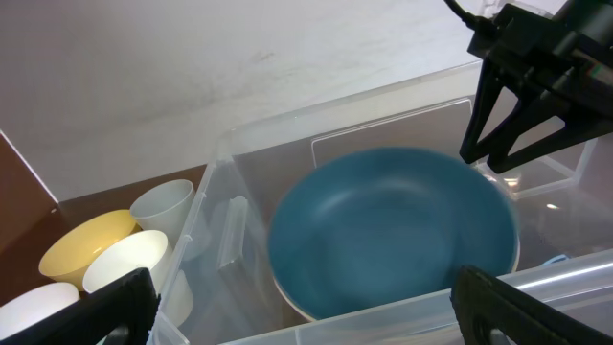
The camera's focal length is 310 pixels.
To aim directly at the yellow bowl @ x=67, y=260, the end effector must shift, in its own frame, down.
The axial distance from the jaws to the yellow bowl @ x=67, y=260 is 23.9 cm.
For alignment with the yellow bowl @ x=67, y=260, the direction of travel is left.
